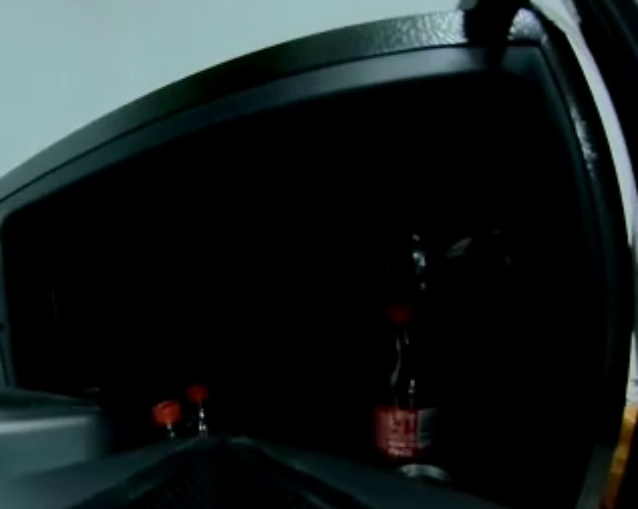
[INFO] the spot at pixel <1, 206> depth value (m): 0.142
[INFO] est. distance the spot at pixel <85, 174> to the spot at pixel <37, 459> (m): 0.147
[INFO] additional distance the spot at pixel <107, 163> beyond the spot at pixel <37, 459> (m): 0.072
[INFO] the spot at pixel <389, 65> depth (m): 0.125
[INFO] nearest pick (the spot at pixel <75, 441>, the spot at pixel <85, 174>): spot at pixel <75, 441>
